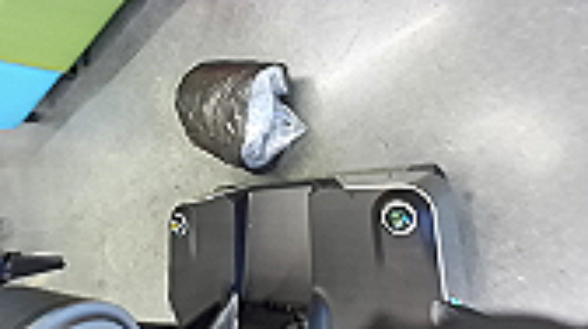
width across the trash bag (inches): 13.2
